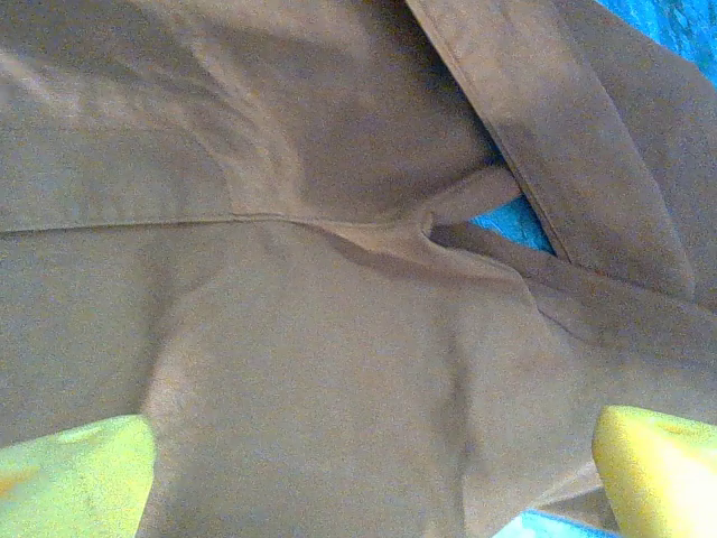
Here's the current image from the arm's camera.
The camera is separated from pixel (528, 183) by 25.5 centimeters.
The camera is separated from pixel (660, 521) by 7.4 centimeters.
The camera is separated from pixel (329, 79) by 21.5 centimeters.
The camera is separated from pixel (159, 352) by 19.6 centimeters.
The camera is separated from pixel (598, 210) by 26.1 centimeters.
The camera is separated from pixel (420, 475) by 22.1 centimeters.
